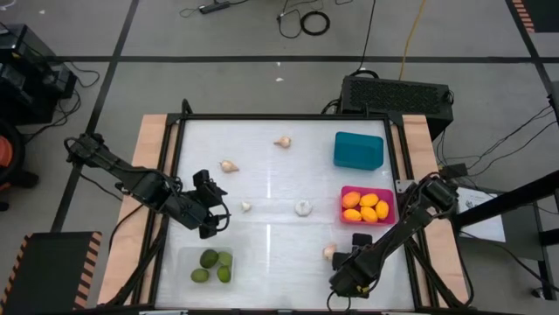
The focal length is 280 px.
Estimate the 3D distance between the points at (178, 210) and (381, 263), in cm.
48.5
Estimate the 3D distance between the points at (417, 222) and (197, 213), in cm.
49.5
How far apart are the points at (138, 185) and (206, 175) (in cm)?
18.3
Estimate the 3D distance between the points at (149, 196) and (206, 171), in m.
0.178
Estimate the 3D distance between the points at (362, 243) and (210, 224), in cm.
47.1
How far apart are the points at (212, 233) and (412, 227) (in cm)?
47.7
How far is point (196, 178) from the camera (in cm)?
76.3
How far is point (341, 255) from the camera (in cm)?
84.9
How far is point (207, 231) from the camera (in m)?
0.700
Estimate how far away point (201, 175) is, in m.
0.752
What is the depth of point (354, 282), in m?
0.739
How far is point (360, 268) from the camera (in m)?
0.685
